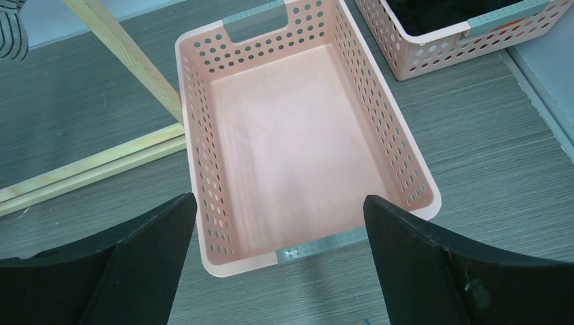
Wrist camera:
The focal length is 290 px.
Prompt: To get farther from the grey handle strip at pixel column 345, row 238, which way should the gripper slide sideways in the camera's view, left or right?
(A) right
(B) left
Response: (B) left

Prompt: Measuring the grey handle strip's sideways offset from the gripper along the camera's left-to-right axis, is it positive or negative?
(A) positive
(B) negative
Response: (A) positive

